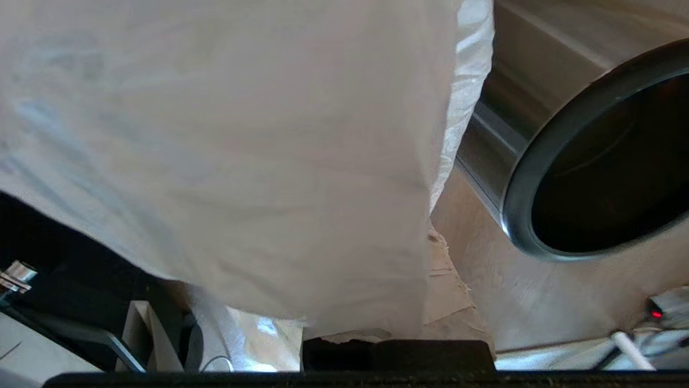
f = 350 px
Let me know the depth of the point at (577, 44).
Close to 0.244 metres.

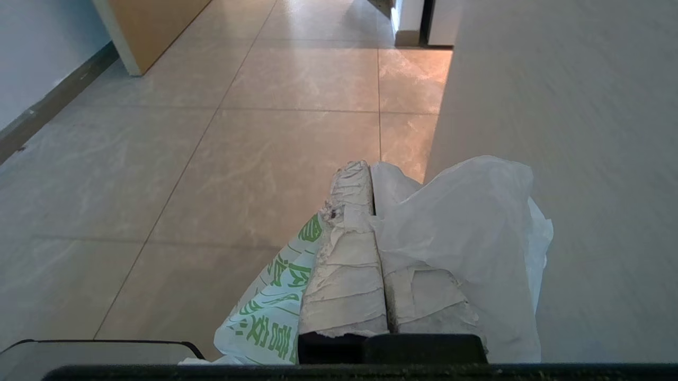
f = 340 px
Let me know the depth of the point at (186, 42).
Close to 1.699 metres.

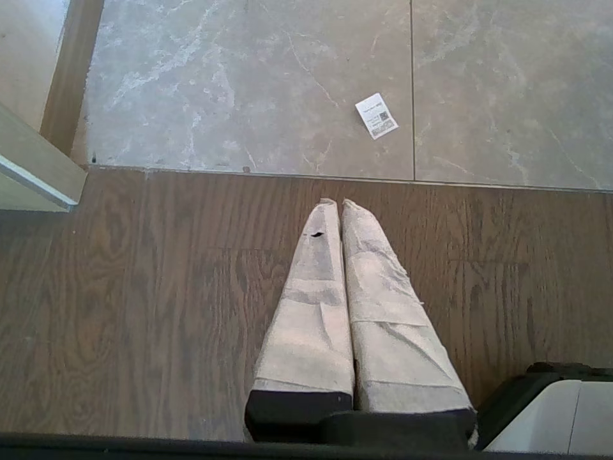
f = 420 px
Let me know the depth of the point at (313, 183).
Close to 0.704 metres.

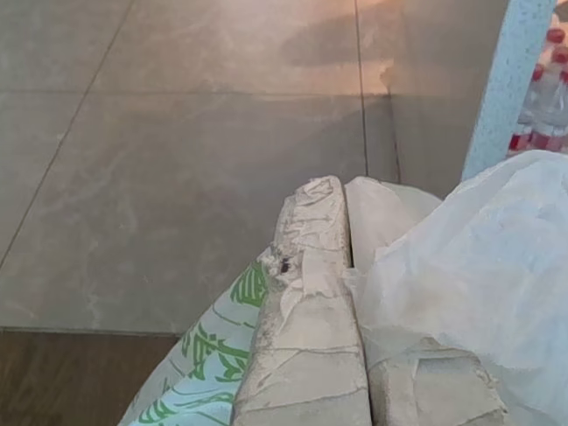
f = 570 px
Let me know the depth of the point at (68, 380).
Close to 0.791 metres.

